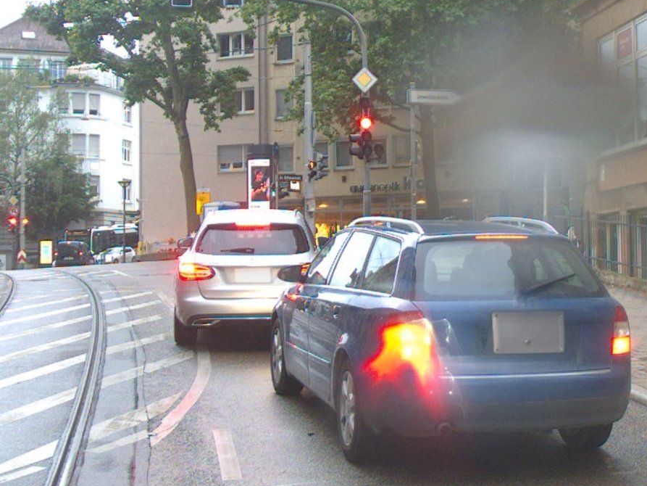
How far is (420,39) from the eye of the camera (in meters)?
44.5

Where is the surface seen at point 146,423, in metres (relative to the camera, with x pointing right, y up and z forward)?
(-1.27, -1.25, 8.70)

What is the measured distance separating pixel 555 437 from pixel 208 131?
59534 millimetres

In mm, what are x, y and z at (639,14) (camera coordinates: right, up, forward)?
(5539, 3826, 20042)

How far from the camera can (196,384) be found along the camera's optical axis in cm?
1047

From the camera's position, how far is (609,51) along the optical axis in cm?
2211

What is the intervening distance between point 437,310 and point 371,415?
82cm

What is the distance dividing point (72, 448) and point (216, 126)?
155 ft

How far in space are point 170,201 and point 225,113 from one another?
574 cm

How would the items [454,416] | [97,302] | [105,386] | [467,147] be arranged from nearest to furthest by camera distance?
[454,416], [105,386], [97,302], [467,147]

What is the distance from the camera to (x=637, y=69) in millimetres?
20263

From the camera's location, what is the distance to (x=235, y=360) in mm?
12388

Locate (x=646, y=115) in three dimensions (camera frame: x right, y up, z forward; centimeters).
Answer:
(635, 238, 2252)

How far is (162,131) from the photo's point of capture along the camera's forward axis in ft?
222

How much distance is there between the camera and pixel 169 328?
15107mm

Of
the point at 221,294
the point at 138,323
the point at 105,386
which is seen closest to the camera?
the point at 105,386

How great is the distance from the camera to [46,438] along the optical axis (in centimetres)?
810

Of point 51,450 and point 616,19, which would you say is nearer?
point 51,450

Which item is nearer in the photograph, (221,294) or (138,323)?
(221,294)

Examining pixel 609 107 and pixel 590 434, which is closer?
pixel 590 434

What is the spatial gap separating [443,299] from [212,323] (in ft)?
20.8

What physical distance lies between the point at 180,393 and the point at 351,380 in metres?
3.14

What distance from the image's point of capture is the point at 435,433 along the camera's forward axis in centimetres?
664
